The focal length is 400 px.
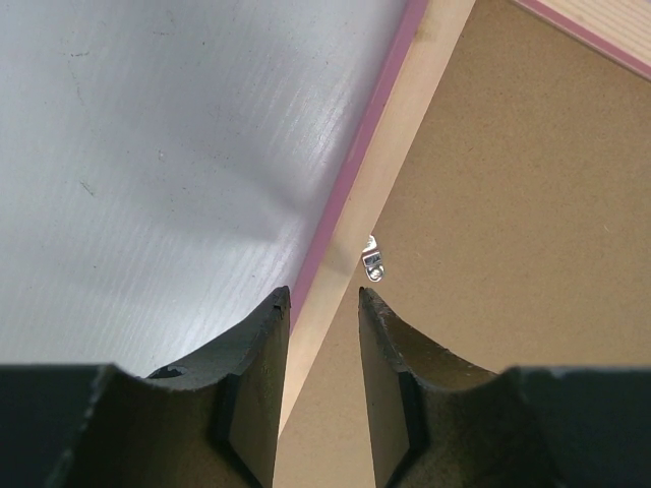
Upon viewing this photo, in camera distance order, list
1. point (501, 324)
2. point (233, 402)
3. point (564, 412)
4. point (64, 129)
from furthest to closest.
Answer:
point (501, 324), point (64, 129), point (233, 402), point (564, 412)

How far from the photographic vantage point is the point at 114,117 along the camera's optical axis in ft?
0.44

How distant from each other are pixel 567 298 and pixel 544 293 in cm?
1.5

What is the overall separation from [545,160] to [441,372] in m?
0.14

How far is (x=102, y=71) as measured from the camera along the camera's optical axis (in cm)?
12.7

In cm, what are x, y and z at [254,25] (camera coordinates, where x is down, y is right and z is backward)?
(-7.6, -2.5, -12.9)

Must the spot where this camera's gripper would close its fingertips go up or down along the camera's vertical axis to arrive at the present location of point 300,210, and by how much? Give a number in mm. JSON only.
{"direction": "up", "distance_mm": 35}

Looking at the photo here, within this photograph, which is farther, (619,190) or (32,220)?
(619,190)

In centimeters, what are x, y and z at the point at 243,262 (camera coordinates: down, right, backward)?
(0.4, -3.7, -16.7)

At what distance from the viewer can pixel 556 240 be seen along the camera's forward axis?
7.47 inches

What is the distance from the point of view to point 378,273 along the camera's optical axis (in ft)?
0.59

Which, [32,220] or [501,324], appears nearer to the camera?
[32,220]

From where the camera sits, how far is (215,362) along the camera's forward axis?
0.08 metres

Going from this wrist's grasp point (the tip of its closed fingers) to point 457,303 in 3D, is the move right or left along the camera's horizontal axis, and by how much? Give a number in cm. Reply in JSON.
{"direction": "right", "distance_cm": 6.5}

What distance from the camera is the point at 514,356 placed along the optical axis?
0.726ft

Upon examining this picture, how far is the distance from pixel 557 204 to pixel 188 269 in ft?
0.55

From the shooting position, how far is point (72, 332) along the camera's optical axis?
0.550 ft

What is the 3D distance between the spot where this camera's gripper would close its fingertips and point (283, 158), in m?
0.06

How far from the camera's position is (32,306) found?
158mm

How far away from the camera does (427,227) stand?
0.17 metres

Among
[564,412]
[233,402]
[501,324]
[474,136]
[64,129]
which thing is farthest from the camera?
[501,324]

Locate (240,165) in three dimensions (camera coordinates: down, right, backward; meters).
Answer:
(-0.034, -0.034, -0.148)

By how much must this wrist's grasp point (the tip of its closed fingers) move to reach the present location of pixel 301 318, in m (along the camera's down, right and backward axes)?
(0.012, -0.011, -0.027)

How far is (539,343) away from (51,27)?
0.26m

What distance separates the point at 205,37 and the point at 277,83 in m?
0.03

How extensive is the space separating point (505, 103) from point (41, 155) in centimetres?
17.5

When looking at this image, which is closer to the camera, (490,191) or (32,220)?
(32,220)
